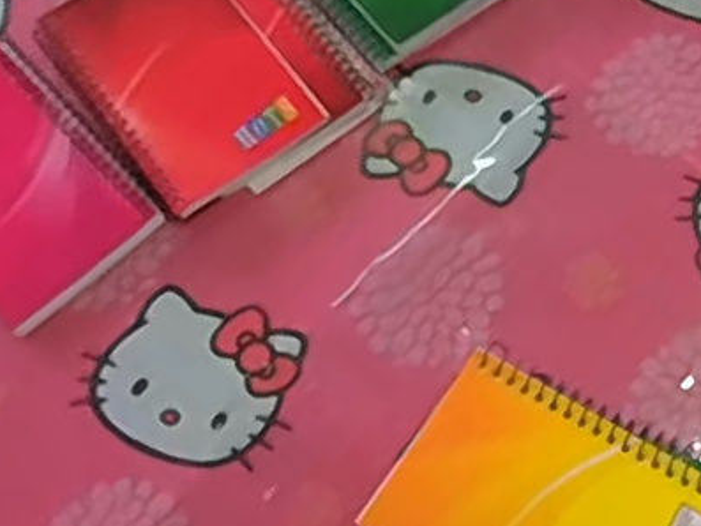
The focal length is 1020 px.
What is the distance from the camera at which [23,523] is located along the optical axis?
1.533ft

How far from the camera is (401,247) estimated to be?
1.559 ft

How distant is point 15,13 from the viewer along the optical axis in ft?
1.835

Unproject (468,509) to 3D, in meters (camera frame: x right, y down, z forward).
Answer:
(0.044, 0.089, 0.366)

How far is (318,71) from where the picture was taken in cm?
50.2

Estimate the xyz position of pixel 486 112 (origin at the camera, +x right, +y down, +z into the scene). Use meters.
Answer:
(0.068, -0.073, 0.489)

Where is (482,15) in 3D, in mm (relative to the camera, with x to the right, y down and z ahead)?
(68, -123, 505)

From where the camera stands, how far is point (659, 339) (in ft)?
1.421

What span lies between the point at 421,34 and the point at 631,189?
12.9 centimetres

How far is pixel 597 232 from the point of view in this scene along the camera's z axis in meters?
0.458

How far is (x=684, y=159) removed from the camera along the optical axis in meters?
0.458

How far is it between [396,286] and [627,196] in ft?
0.377

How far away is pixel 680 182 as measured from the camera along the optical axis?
0.455 metres

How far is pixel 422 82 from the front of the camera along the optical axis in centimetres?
49.8

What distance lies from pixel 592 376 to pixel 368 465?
104 mm
